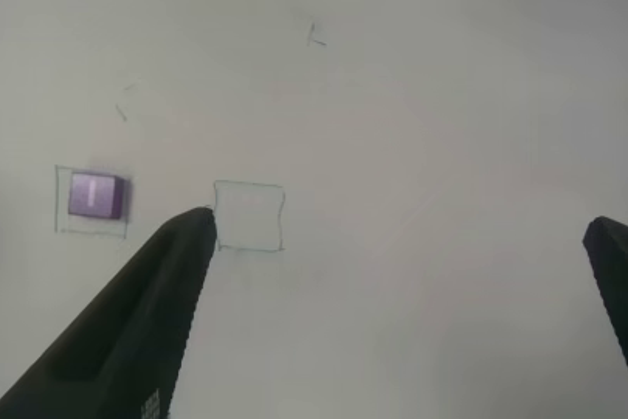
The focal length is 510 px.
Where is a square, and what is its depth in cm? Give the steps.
Pixel: (248, 200)
Edges: (247, 248), (249, 183)
Apparent size = √((249 - 247)² + (248 - 183)²) = 65 px
True size ≈ 4.7 cm
Distance from the camera = focal length × true size / apparent size = 510 × 4.7 / 65 = 36.9 cm
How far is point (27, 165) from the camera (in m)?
0.350
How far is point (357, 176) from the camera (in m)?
0.364
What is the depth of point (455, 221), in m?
0.369
